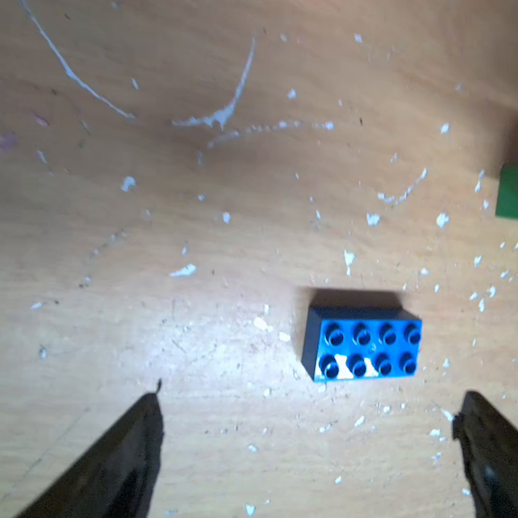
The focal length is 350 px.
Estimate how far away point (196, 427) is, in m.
0.186
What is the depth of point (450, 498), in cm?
25.9
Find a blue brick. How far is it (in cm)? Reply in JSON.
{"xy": [355, 339], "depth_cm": 18.6}
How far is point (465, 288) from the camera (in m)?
0.241
